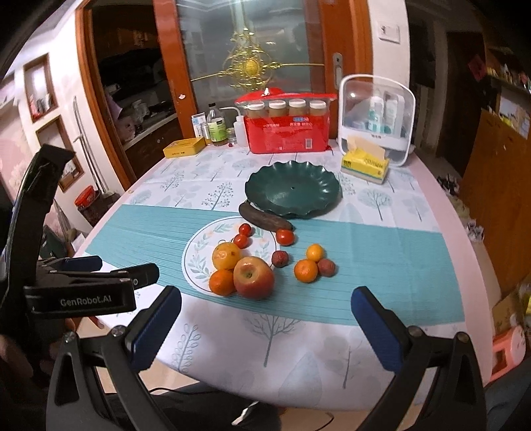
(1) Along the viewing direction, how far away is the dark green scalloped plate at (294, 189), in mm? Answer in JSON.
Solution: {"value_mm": 520}
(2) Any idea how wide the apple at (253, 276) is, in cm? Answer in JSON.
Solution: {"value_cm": 6.3}
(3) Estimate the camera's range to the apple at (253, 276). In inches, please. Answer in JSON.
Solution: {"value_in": 11.8}
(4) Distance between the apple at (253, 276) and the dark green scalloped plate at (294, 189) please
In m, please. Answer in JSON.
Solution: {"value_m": 0.295}
